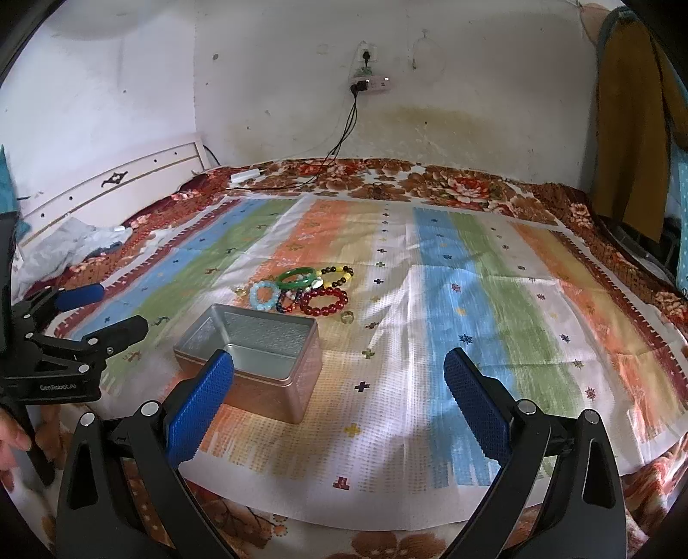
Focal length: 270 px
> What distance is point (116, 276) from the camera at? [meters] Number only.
0.473
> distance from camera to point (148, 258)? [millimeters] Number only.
556
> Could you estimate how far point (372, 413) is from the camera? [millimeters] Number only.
237
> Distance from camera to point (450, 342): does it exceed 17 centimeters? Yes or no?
Yes.
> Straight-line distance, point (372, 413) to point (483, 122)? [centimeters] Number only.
119.8
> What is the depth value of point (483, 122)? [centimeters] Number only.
87.8
